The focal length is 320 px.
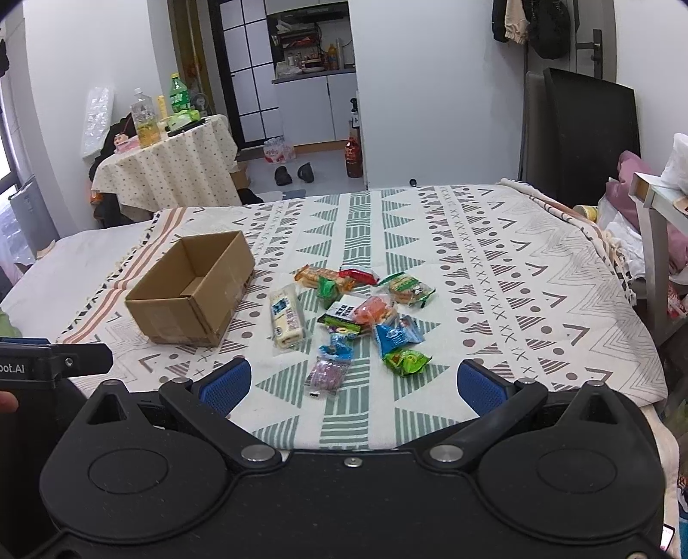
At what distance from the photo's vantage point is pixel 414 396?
1.180 ft

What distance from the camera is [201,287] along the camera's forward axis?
1.384 feet

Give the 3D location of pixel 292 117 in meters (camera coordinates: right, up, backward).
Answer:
(-0.572, 1.548, -2.686)

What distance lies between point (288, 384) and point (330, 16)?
10.697 ft

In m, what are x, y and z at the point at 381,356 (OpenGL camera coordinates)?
(0.037, -0.098, -0.419)

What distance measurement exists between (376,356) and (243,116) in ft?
11.676

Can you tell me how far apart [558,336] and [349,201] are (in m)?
0.615

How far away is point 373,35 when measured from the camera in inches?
49.88

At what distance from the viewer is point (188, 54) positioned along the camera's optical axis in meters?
2.489

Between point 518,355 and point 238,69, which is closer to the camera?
point 518,355

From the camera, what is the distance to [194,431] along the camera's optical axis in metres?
0.064

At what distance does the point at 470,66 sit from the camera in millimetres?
1326

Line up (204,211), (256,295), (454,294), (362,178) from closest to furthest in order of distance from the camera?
(454,294) < (256,295) < (204,211) < (362,178)

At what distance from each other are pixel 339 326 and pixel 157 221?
2.582ft

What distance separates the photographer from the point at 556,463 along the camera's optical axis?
46 mm

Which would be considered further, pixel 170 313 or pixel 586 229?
pixel 586 229

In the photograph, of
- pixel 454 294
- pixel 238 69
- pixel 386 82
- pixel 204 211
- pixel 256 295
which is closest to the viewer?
pixel 454 294

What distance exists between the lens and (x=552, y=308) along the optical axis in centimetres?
43.6

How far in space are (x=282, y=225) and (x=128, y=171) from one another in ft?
2.245

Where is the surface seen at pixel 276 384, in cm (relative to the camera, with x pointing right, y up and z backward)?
(-10.2, -13.5, -40.4)

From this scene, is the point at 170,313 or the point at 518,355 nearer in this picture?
the point at 518,355

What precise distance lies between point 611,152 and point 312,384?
0.967 m

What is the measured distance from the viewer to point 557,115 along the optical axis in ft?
2.080
